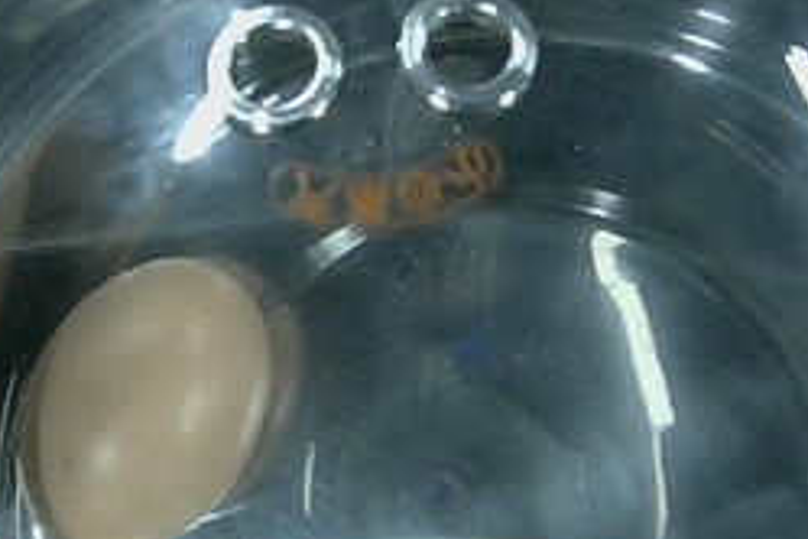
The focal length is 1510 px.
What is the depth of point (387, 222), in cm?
25.6
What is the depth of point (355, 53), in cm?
23.2
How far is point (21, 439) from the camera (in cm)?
25.1
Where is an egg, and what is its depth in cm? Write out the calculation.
Location: (154, 381)
Endpoints: (42, 354), (248, 457)
Size in pixels = √((248 − 42)² + (457 − 354)²) = 230 px
True size ≈ 4.1 cm
Distance from the camera = focal length × true size / size in pixels = 1510 × 4.1 / 230 = 26.9 cm
